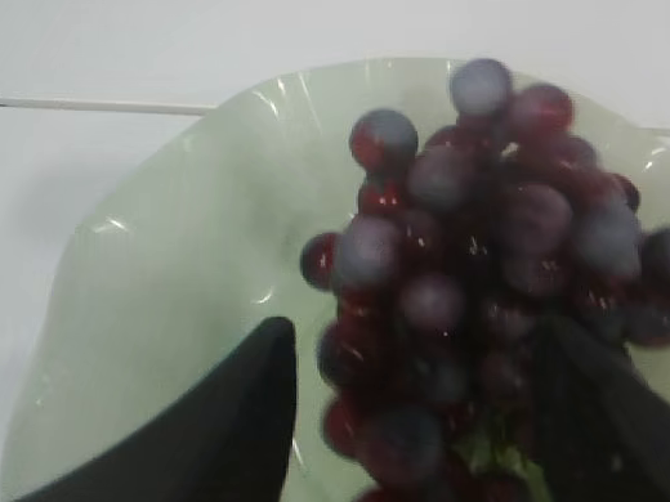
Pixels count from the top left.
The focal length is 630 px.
What about the plate near (160, 265), within 65 mm of the jaw tips?
no
